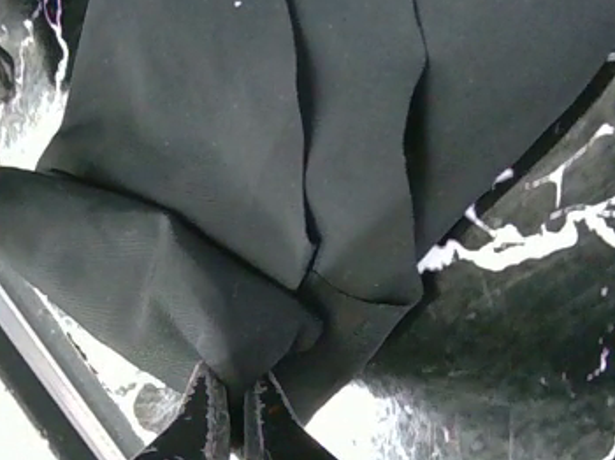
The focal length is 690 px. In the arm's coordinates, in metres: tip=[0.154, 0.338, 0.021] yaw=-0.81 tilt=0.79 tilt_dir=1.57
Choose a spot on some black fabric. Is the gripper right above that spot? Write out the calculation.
Black fabric: at (304, 25)
Spot straight below the gripper: (266, 360)
Offset right in the image ≈ 0.011 m
Offset up in the image ≈ 0.071 m
Image right, in the arm's axes = (cos(yaw), sin(yaw)) = (cos(-0.81), sin(-0.81)) = (0.689, -0.724)
Image up, in the arm's axes = (-sin(yaw), cos(yaw)) = (0.724, 0.689)
Move = offset right × image right + offset up × image up = 0.011 × (0.689, -0.724) + 0.071 × (0.724, 0.689) = (0.059, 0.041) m
New position = tip + move = (0.154, 0.338) + (0.059, 0.041) = (0.213, 0.379) m
Length of the move = √(0.059² + 0.041²) = 0.072 m
Lined up (within 0.02 m)? 0.072 ≥ 0.02, so no
